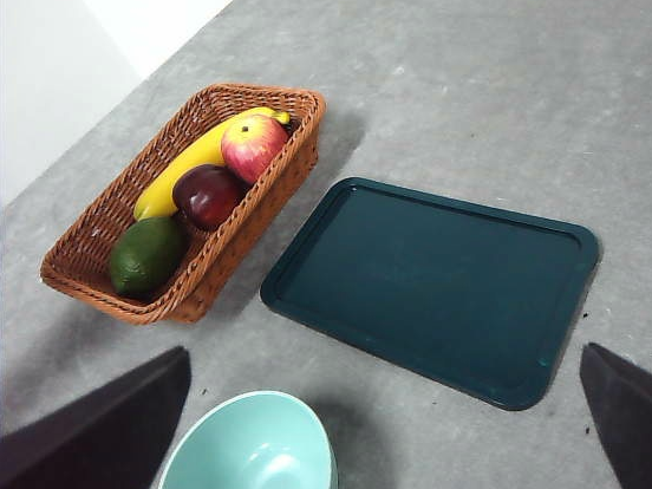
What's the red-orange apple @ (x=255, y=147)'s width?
Around 6.8 cm
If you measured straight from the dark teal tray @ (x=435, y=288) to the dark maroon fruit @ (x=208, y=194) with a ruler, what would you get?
Around 24.0 cm
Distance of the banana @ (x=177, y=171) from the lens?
Around 57.0 cm
